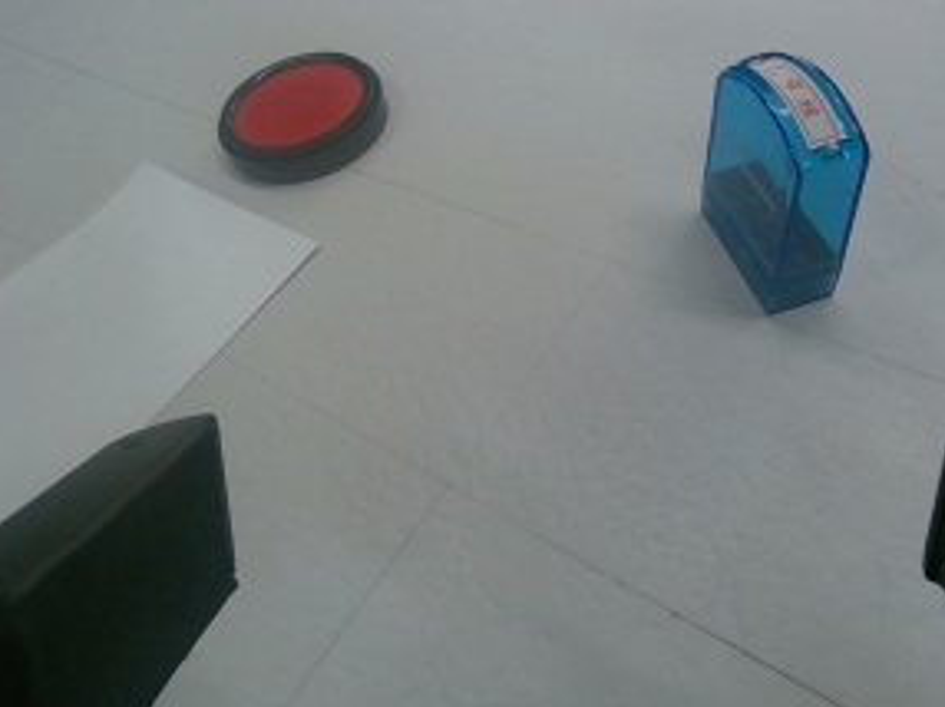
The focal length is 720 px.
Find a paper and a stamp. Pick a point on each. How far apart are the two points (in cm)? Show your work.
Paper: pixel (61, 348), depth: about 25.3 cm
Stamp: pixel (784, 183), depth: about 17.9 cm
Offset in the image plane: about 23.1 cm
Depth offset = 25.3 - 17.9 = 7.4 cm
Straight-line distance = sqrt(offset in the image plane^2 + depth offset^2) = sqrt(23.1^2 + 7.4^2) = 24.3 cm
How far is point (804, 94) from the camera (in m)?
0.18
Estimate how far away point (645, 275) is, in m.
0.23
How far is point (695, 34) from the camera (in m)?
0.29
